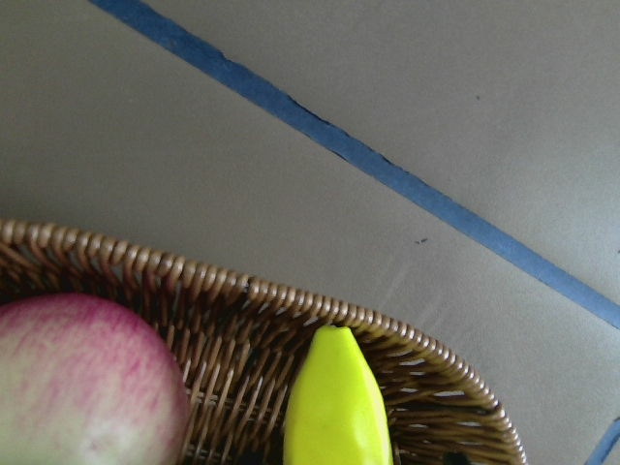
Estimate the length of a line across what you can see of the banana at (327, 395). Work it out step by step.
True size ≈ 2.8 cm
Edge pixels: (290, 395), (381, 395)
Apparent size = 381 - 290 = 91 px
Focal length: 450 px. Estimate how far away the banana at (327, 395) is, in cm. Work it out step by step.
Distance = focal length * true size / apparent size = 450 * 2.8 / 91 = 13.8 cm
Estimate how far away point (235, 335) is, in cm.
18.2
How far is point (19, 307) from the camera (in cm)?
13.4
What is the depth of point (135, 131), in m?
0.168
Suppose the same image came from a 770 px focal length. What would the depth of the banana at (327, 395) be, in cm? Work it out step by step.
Distance = focal length * true size / apparent size = 770 * 2.8 / 91 = 23.7 cm
